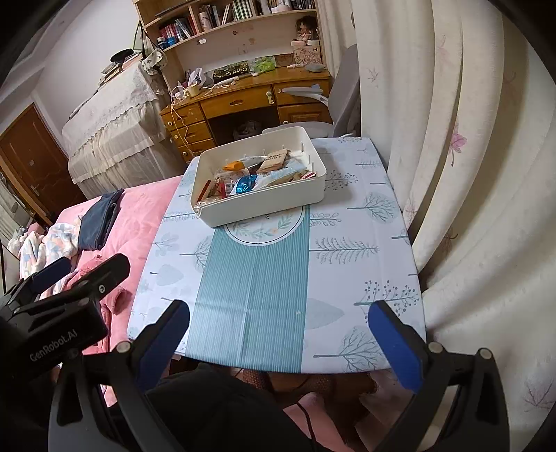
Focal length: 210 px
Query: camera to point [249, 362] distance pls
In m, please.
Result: around 0.331 m
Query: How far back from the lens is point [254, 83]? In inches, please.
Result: around 40.2 in
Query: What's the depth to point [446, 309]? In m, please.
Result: around 0.243 m
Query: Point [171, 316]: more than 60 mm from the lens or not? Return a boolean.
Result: true
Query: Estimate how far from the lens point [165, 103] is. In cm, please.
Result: around 124.8 cm
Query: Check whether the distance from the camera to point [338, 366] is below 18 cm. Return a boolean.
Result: false
